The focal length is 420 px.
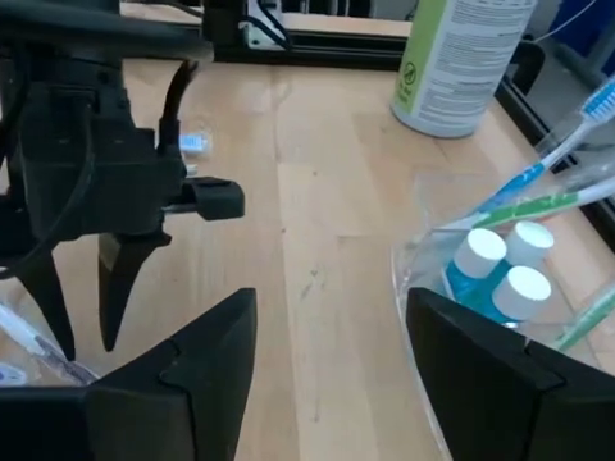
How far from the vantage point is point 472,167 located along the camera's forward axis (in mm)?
449

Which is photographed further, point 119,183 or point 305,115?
point 305,115

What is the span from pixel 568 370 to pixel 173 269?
0.941 ft

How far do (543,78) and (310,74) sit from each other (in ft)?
8.50

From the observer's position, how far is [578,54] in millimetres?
2709

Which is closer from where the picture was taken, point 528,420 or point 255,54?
point 528,420

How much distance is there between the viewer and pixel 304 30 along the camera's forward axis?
0.60 m

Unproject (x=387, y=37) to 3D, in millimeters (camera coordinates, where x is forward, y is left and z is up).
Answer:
(608, -116, 281)

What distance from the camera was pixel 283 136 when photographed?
0.45 meters

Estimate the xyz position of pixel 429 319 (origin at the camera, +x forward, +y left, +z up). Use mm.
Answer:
(92, -27, -20)

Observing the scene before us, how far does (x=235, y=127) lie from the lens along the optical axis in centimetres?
44.9

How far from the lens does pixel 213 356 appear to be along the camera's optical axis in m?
0.07

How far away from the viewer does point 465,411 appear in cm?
7.9

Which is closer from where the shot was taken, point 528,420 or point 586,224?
point 528,420

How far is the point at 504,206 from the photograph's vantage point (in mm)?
264

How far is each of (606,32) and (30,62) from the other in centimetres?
316.5

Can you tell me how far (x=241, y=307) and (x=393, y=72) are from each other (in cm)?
55.8

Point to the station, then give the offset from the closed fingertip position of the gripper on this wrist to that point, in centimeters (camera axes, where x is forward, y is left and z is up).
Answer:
(327, 372), offset (16.5, -0.7, -7.4)
